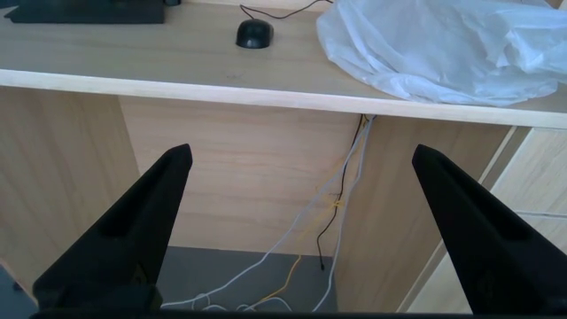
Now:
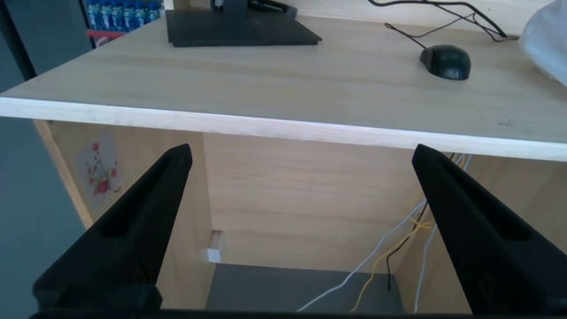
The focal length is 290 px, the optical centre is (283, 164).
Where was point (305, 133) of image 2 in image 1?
[52, 84]
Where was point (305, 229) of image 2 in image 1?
[236, 211]
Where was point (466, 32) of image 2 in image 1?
hidden
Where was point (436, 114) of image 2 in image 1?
[180, 71]
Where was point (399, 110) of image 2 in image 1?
[151, 68]
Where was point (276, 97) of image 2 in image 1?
[56, 59]
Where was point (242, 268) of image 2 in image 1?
[184, 248]
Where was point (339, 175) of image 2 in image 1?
[255, 156]
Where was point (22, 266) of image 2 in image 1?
out of view
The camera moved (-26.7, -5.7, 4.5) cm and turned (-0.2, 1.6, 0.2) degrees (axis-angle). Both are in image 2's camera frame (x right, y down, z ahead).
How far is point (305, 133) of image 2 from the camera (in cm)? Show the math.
In image 1: (52, 84)
Lens distortion: small
Without the rotation = (52, 84) rotated by (0.2, -1.6, -0.2) degrees = (38, 82)
Parallax in x = 38 - 305 = -267 px
Pixels from centre = 38 - 283 = -245 px
Depth = (focal length × move right - pixels from centre × move ahead) / parallax = (290 × (-26.7) - (-245) × 4.5) / (-267) = (-7743 - (-1102.5)) / (-267) = -6640.5 / (-267) = 24.9 cm
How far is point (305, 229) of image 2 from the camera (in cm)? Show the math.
In image 1: (236, 211)
Lens distortion: small
Without the rotation = (236, 211) rotated by (0.2, -1.6, -0.2) degrees = (228, 210)
Parallax in x = 228 - 305 = -77 px
Pixels from centre = 228 - 283 = -55 px
Depth = (focal length × move right - pixels from centre × move ahead) / parallax = (290 × (-26.7) - (-55) × 4.5) / (-77) = (-7743 - (-247.5)) / (-77) = -7495.5 / (-77) = 97.3 cm
